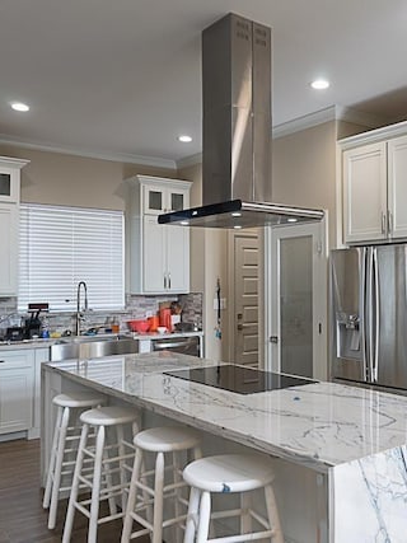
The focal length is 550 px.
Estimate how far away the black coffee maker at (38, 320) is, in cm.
545.3
